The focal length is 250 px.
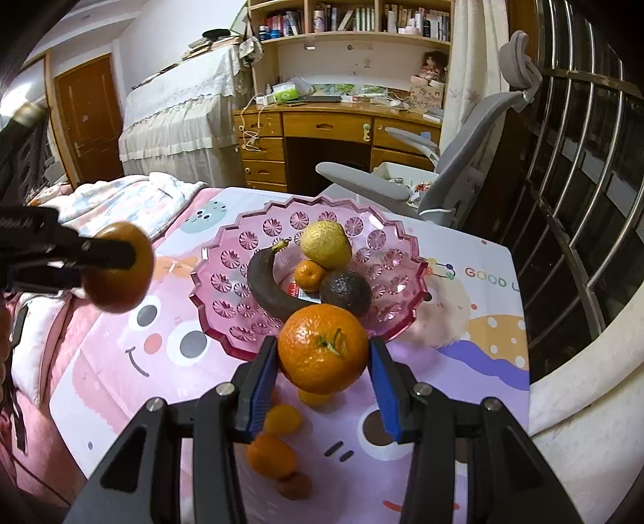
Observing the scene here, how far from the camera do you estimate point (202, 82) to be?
3.548ft

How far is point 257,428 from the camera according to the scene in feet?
0.23

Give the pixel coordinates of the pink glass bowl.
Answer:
[399, 242]

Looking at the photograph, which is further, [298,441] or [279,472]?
[298,441]

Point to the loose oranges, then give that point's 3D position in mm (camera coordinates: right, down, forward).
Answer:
(271, 456), at (-44, 149, 163)

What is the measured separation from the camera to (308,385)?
0.10 m

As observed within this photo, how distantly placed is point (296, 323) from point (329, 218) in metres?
0.28

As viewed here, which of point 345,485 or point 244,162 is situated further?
point 244,162

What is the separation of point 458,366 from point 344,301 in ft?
0.53

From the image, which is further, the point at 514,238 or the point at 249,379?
the point at 514,238

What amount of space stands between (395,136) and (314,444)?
105.0 cm

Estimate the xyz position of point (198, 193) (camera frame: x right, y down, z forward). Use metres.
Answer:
(-0.471, -0.317, 0.805)

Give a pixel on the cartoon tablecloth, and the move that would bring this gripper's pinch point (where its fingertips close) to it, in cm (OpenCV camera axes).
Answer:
[463,387], offset (16.0, 9.0, 10.0)

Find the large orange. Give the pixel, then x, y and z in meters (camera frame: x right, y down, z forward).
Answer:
(323, 348), at (0.000, 0.029, 0.100)

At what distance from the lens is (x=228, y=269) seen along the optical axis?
309 mm

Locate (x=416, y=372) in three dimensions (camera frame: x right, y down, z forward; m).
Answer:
(0.105, 0.106, 0.249)

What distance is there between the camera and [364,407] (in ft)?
0.74

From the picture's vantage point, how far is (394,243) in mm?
315

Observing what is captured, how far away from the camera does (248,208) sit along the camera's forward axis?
0.48m

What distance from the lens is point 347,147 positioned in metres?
1.49

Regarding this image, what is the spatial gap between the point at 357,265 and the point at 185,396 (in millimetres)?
283
